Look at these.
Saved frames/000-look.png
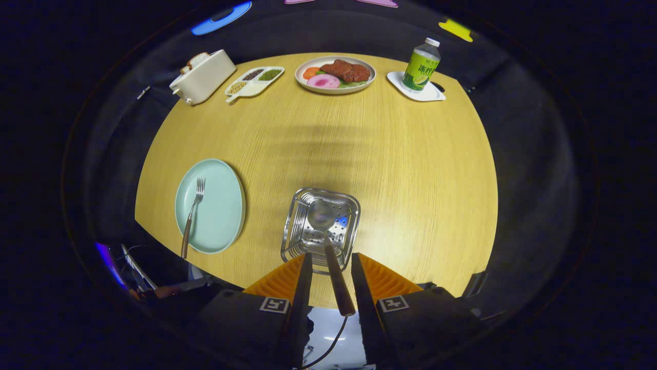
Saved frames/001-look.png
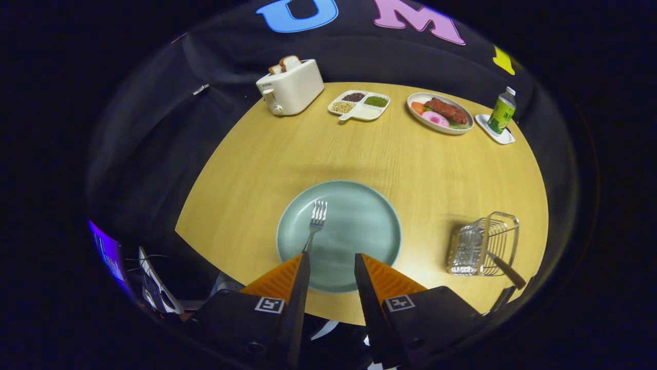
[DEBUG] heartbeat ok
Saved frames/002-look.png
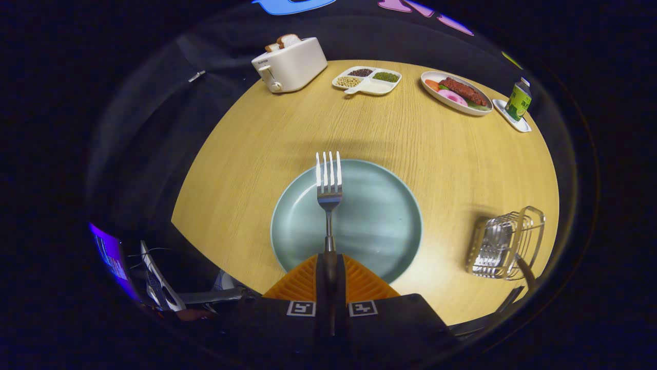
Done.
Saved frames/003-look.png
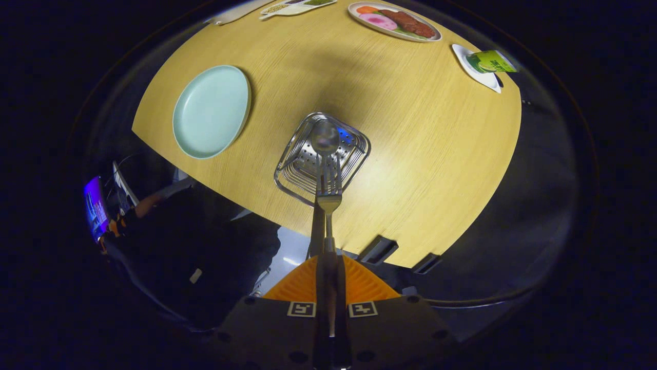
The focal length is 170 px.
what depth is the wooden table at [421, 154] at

Roughly 9.7 inches.

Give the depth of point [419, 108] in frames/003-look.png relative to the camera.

Roughly 8.5 inches.

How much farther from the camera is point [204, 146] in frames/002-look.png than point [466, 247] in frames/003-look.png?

3.0 inches.

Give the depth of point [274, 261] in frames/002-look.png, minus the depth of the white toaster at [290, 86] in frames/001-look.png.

-5.4 inches.

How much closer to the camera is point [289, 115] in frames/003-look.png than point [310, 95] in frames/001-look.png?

8.9 inches.

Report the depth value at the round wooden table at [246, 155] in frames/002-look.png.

Roughly 12.9 inches.

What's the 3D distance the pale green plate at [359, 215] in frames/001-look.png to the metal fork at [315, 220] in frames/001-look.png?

Roughly 2.9 inches.

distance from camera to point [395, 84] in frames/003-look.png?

Roughly 7.9 inches.

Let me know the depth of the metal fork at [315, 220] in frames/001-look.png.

Roughly 11.0 inches.

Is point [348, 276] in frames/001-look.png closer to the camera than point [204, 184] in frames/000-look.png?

Yes.

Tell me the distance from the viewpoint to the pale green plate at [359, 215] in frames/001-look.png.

Roughly 10.8 inches.

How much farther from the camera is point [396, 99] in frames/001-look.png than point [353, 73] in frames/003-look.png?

9.3 inches.

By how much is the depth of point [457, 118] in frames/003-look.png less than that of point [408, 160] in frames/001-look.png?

4.1 inches.

